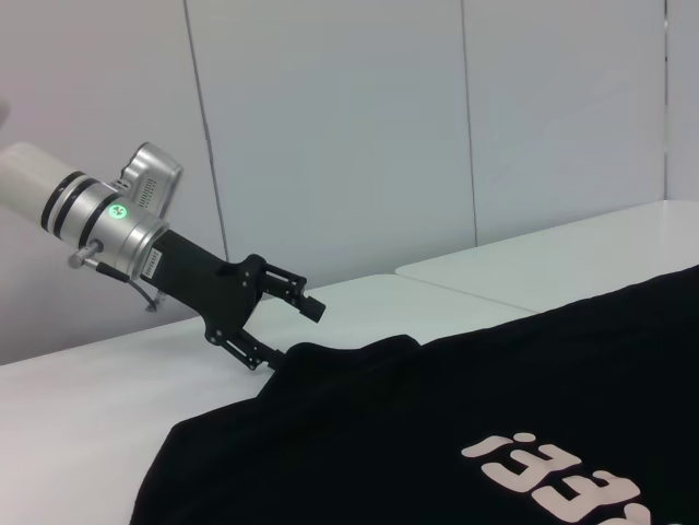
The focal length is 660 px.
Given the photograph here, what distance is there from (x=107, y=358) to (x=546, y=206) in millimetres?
722

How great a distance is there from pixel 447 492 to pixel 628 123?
3.028 ft

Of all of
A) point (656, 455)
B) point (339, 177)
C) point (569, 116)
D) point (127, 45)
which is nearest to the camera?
point (656, 455)

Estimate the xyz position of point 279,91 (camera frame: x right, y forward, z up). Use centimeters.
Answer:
(-10.2, 87.7, 22.8)

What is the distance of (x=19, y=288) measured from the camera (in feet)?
2.581

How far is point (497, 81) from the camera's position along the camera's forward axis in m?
1.007

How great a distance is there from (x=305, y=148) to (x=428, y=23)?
10.00 inches

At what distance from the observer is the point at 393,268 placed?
0.996 m

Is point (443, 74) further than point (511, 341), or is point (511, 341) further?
point (443, 74)

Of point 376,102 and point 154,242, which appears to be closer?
point 154,242

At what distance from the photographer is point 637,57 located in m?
1.103

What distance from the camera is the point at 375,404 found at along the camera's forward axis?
0.496 m

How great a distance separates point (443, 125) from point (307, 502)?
71.0 cm

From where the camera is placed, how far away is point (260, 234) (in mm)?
902

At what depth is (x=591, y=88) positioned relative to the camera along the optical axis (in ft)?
3.538

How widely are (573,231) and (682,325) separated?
46.2 centimetres

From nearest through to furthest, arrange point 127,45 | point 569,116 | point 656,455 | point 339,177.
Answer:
1. point 656,455
2. point 127,45
3. point 339,177
4. point 569,116

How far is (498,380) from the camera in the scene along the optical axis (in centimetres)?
52.0

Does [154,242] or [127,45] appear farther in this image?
[127,45]

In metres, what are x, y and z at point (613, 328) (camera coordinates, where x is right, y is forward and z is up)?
(0.233, 0.604, -0.058)

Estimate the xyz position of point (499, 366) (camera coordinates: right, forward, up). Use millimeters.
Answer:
(117, 543, -84)

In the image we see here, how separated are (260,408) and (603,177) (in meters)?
0.830

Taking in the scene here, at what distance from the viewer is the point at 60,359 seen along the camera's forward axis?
2.304 feet
